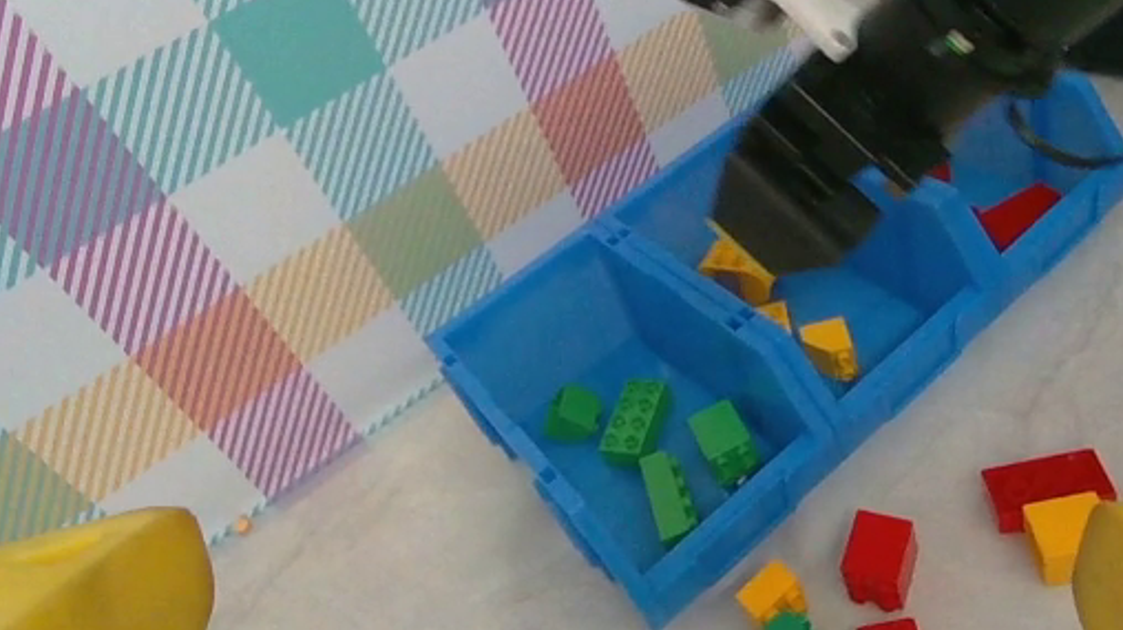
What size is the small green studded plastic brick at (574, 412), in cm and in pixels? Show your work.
True span ≈ 4.0 cm
Edge pixels: (568, 440), (581, 387)
Span in pixels = √((581 - 568)² + (440 - 387)²) = 55 px
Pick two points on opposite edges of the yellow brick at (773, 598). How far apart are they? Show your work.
True span ≈ 3.3 cm
Edge pixels: (752, 617), (796, 578)
Span in pixels = √((796 - 752)² + (617 - 578)²) = 59 px
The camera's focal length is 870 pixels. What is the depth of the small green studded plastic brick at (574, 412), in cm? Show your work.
Depth = focal length · true span / span in pixels = 870 · 4.0 / 55 = 63.3 cm
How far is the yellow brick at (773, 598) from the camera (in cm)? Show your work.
Depth = focal length · true span / span in pixels = 870 · 3.3 / 59 = 48.7 cm
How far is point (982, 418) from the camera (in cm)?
55.3
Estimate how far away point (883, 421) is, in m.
0.549
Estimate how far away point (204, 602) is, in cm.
9.5
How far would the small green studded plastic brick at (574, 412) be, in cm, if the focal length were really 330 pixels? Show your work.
Depth = focal length · true span / span in pixels = 330 · 4.0 / 55 = 24.0 cm
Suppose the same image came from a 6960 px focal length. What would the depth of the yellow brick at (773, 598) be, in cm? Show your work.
Depth = focal length · true span / span in pixels = 6960 · 3.3 / 59 = 389.3 cm
